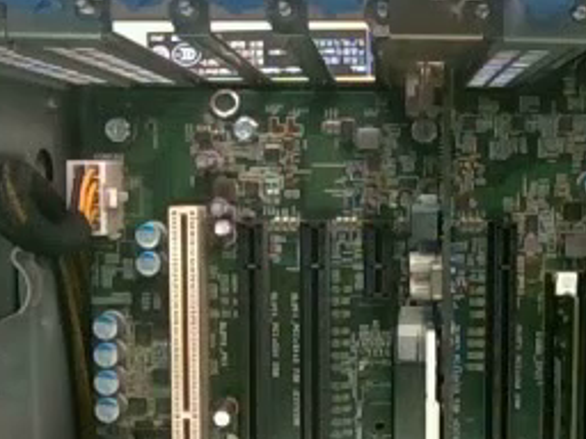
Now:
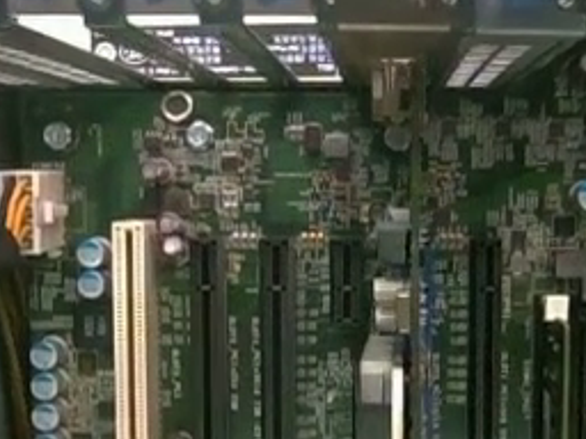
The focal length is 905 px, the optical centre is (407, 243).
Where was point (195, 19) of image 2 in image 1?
[267, 26]
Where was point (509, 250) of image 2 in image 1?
[523, 232]
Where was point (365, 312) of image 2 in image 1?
[393, 287]
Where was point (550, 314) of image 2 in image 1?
[561, 289]
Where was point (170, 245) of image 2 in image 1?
[220, 228]
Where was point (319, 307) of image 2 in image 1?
[352, 284]
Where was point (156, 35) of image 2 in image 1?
[226, 40]
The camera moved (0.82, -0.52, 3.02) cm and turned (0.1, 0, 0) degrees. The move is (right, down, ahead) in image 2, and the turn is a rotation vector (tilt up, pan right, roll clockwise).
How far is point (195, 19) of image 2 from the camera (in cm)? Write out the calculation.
Same point in image 1: (267, 26)
Lens distortion: small
Without the rotation = (267, 26) rotated by (-0.1, 0, 0) degrees = (267, 28)
Disparity in x = 267 - 195 = 72 px
Pixels from centre = 267 - 407 = -140 px
Depth = (focal length × move right - pixels from centre × move ahead) / disparity = (905 × 0.82 - (-140) × 3.02) / 72 = (742.1 - (-422.8)) / 72 = 1164.9 / 72 = 16.2 cm
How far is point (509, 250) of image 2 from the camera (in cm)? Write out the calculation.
Same point in image 1: (523, 232)
Lens distortion: small
Without the rotation = (523, 232) rotated by (-0.1, 0, 0) degrees = (523, 234)
Disparity in y = 234 - 250 = -16 px
Pixels from centre = 234 - 243 = -9 px
Depth = (focal length × move down - pixels from centre × move ahead) / disparity = (905 × (-0.52) - (-9) × 3.02) / (-16) = (-470.6 - (-27.18)) / (-16) = -443.42 / (-16) = 27.7 cm
